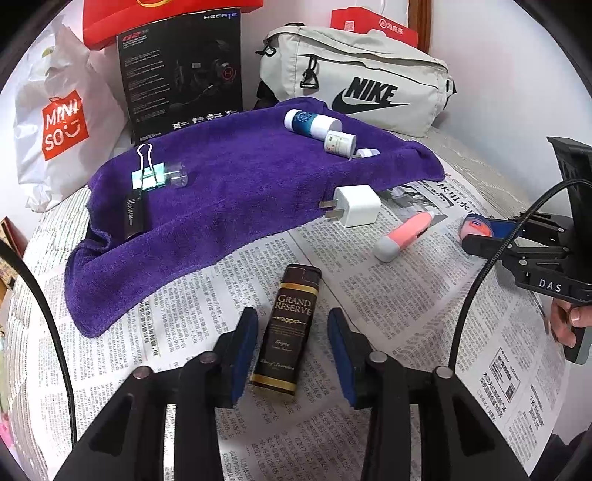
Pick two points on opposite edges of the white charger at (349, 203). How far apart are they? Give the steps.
Physical size: about 3.1 cm
Endpoints: (348, 186), (352, 226)
Size in the image = sqrt((352 - 348)^2 + (226 - 186)^2) = 40 px
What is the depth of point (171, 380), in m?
0.067
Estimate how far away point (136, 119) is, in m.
0.266
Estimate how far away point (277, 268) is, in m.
0.150
